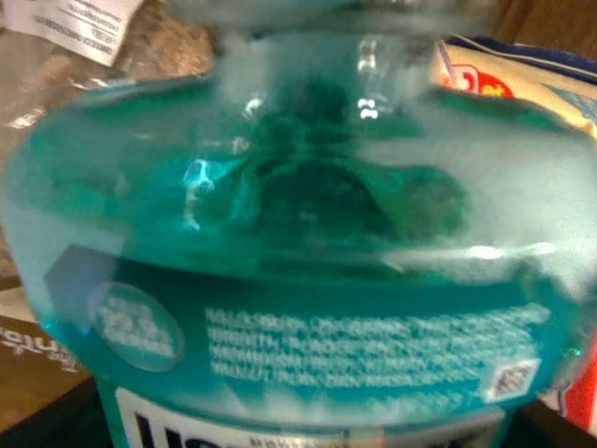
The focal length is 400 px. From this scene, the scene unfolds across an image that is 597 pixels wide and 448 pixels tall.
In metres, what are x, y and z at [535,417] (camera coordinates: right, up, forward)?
(0.037, -0.030, 0.063)

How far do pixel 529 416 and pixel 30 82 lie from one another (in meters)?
0.186

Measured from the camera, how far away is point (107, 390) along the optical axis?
0.220ft

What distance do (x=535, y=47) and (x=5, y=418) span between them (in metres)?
0.305

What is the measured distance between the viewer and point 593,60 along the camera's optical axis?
0.188 metres

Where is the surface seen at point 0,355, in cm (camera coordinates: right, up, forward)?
(-14.1, -6.2, 18.9)

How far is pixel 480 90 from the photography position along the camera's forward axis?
0.529 ft

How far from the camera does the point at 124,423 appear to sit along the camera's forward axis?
67 millimetres

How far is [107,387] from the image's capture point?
6.7 centimetres

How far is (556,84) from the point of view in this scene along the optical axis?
16.7 cm

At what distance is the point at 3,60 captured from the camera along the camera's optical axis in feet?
0.498

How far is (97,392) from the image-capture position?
70mm

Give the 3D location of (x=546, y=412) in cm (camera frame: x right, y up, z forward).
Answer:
(4.0, -3.0, 6.5)

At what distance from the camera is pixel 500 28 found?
18.6 centimetres
